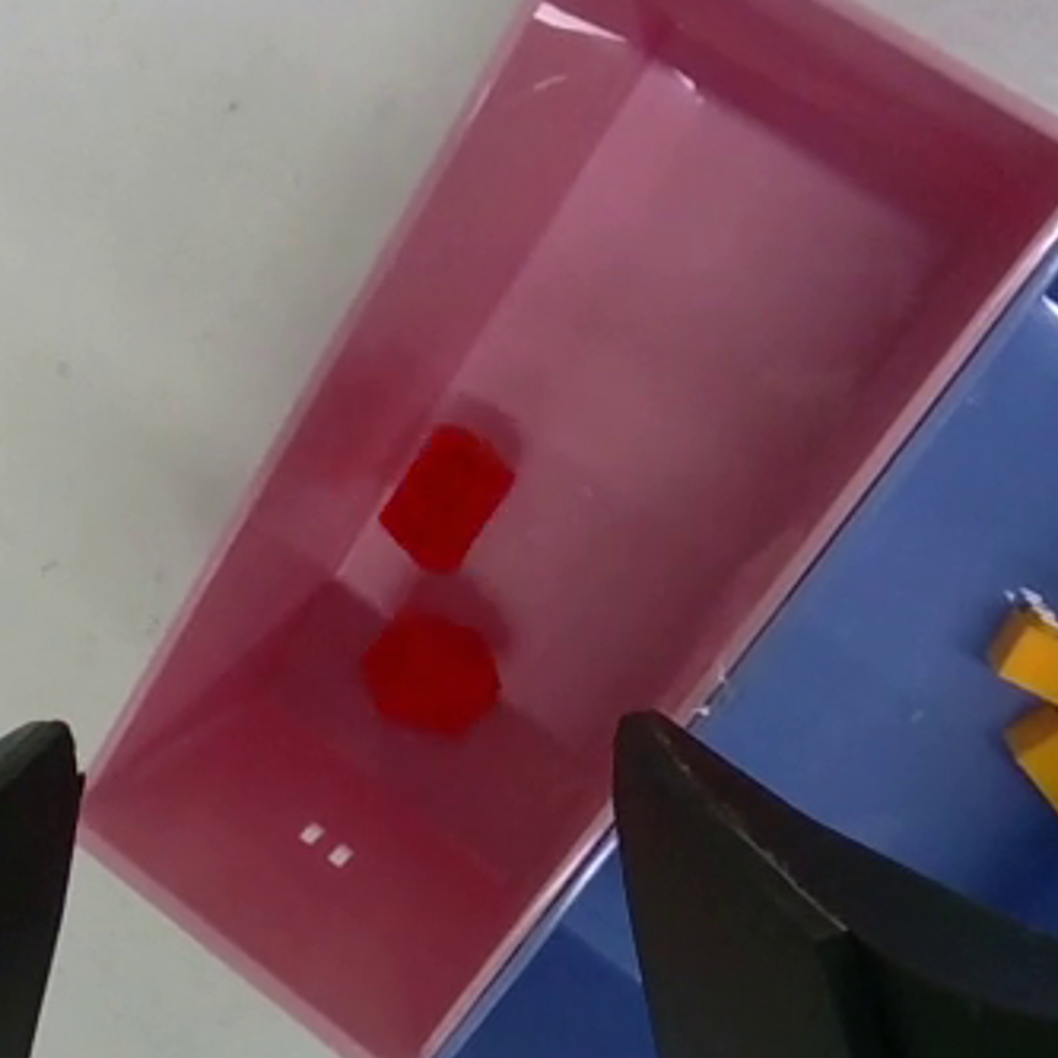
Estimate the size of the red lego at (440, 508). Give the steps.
Actual size ≈ 2.7 cm
Opposite edges: (410, 554), (485, 441)
Apparent size = sqrt((485 - 410)^2 + (554 - 441)^2) = 136 px
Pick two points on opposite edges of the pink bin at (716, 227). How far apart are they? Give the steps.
Actual size ≈ 16.3 cm
Opposite edges: (285, 1001), (856, 10)
Apparent size = sqrt((856 - 285)^2 + (1001 - 10)^2) = 1144 px
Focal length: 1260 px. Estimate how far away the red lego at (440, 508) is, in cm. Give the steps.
Distance = focal length * actual size / apparent size = 1260 * 2.7 / 136 = 25.0 cm
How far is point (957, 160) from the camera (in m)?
0.180
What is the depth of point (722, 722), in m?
0.242
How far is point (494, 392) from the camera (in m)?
0.245
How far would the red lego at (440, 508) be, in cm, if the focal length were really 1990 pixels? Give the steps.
Distance = focal length * actual size / apparent size = 1990 * 2.7 / 136 = 39.5 cm
